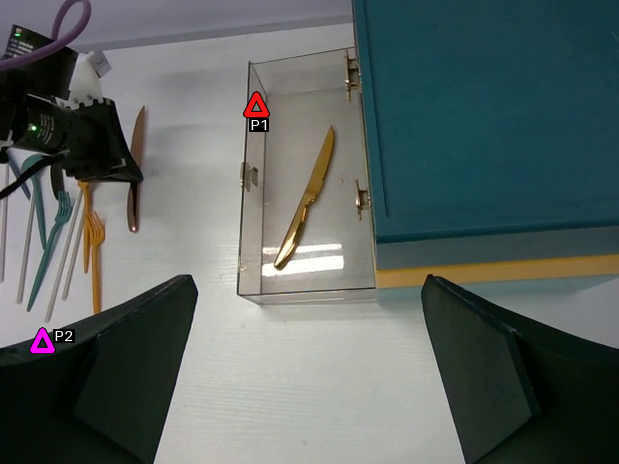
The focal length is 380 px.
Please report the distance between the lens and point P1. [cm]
55.7cm

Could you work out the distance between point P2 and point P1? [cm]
51.7cm

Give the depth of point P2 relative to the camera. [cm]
8.4cm

